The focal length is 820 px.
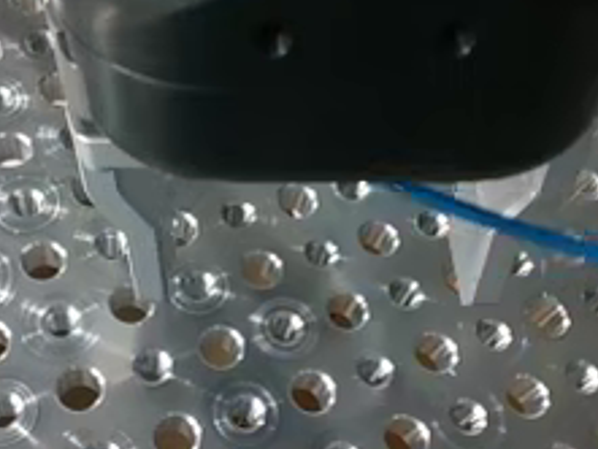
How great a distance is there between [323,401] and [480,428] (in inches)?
1.26

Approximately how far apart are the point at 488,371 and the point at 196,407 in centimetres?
6.1

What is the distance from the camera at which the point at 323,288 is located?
0.572 ft

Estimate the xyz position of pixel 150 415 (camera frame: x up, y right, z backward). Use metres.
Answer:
(-0.036, -0.028, -0.153)

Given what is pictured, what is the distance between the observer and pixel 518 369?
174mm

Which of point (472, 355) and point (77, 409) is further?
point (472, 355)

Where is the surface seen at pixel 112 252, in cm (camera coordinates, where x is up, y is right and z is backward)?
(-0.6, -3.9, -16.9)

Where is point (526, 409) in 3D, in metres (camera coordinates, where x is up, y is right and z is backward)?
(-0.038, 0.047, -0.173)

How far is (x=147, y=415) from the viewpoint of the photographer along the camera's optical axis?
0.15 metres

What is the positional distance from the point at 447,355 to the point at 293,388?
0.03m

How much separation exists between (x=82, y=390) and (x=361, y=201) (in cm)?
7.4

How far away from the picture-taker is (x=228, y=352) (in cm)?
16.3

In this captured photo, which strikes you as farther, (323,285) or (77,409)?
(323,285)

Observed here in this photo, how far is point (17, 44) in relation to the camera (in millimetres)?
191

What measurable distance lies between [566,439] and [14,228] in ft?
0.39

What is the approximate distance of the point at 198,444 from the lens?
152 mm

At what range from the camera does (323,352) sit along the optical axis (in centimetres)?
16.7

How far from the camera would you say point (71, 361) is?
155mm

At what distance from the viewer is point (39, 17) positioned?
196 mm
